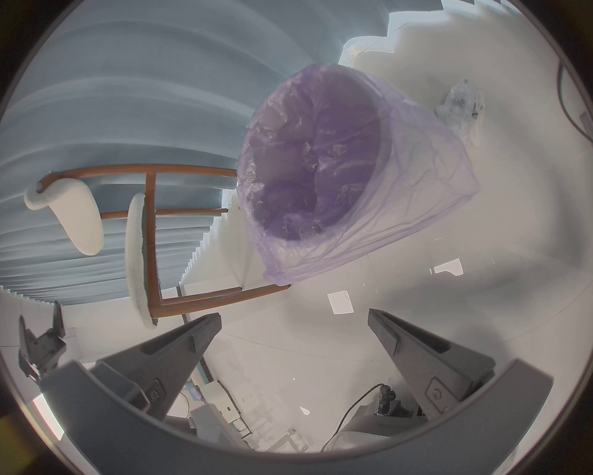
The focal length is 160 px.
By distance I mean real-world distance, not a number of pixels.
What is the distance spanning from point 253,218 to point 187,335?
0.191 m

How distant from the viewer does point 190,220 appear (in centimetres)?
77.1

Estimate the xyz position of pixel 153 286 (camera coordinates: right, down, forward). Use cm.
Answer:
(-35.8, 12.2, 30.8)

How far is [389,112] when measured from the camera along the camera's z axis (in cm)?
10.5

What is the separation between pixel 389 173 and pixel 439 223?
0.266 m

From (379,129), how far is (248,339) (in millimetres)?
1016

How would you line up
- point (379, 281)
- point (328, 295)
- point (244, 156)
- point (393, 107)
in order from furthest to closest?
point (328, 295)
point (379, 281)
point (244, 156)
point (393, 107)

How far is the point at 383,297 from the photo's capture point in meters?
0.349

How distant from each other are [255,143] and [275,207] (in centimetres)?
10.8

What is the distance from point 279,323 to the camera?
0.623m

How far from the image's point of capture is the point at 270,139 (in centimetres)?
22.0

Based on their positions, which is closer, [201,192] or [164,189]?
[164,189]

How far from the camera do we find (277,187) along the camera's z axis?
0.771ft

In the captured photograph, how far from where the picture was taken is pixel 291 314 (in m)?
0.579

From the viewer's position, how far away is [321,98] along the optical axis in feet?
0.507

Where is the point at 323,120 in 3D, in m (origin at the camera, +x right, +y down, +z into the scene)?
(0.032, -0.137, 0.160)

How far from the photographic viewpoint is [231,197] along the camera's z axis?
83.4cm

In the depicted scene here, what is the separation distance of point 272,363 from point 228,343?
56.3 cm

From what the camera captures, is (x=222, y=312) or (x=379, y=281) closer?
(x=379, y=281)

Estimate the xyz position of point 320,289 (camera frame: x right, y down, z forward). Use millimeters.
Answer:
(76, 161, 479)

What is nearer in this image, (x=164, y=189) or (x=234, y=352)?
(x=164, y=189)

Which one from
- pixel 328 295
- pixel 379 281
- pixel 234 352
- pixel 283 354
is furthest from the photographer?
pixel 234 352

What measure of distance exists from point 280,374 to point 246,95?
1.096 metres
